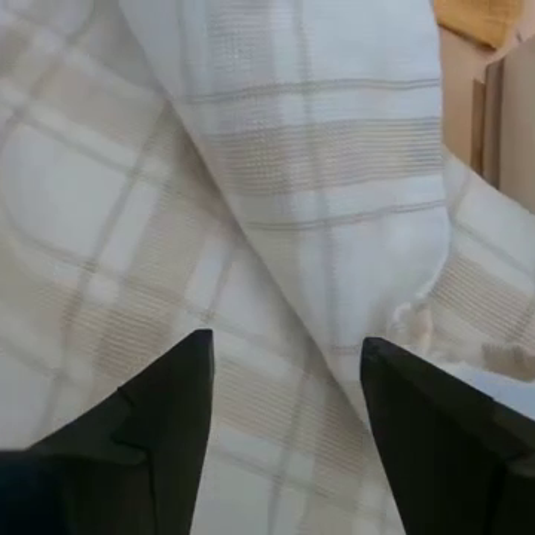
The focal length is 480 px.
fingertip offset to the cloth at (179,173):
Left 3.5 cm, up 2.6 cm and forward 8.8 cm.
